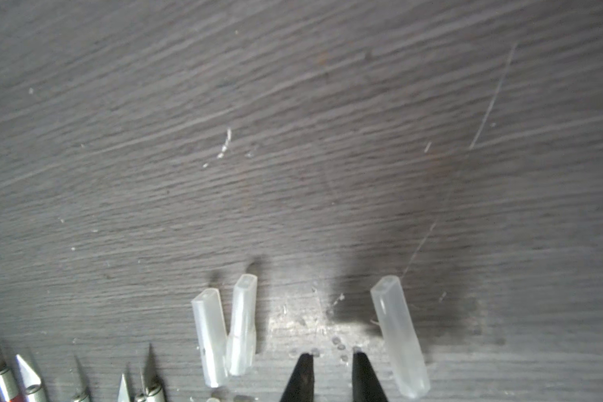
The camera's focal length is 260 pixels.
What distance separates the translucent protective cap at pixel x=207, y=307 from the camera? Looks like 12.3 cm.
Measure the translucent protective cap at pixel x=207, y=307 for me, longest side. Looks like 4.7 cm.
